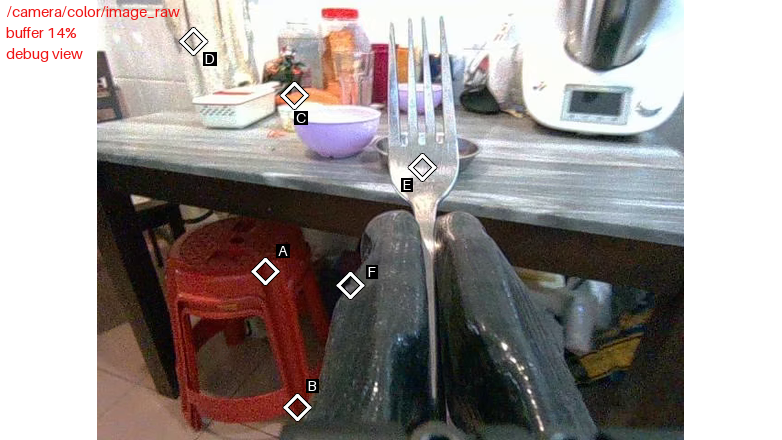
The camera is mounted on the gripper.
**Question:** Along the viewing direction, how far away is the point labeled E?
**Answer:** 0.121 m

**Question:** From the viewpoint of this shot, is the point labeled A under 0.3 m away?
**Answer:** no

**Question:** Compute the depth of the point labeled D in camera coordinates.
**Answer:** 1.188 m

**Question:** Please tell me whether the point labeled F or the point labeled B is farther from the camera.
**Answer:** the point labeled B

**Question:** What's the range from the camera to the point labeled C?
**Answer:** 0.924 m

